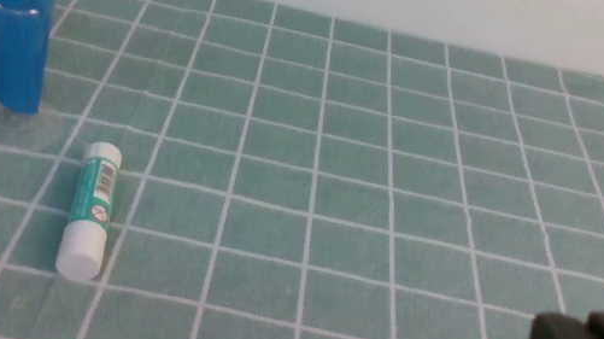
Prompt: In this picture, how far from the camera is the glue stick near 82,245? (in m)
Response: I'd estimate 0.345 metres.

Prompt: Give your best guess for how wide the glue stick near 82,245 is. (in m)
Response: 0.019 metres, roughly.

